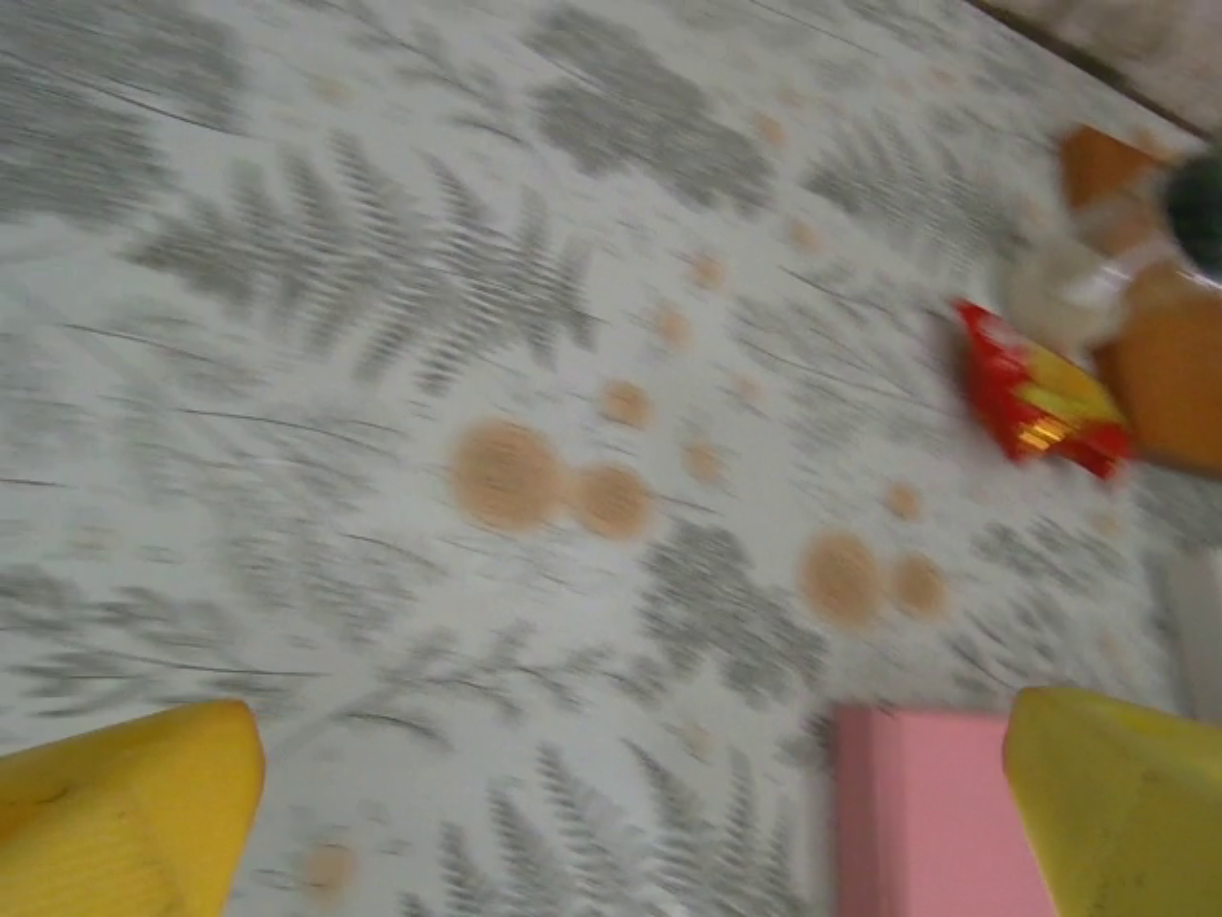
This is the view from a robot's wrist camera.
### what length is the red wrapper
about 8.8cm

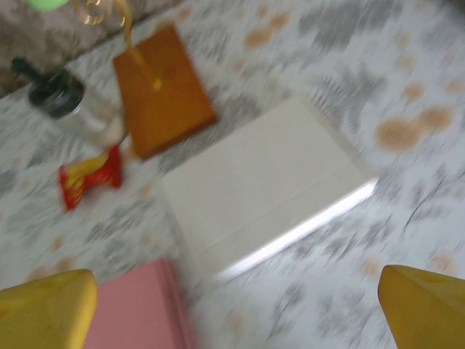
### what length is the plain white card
about 19.1cm

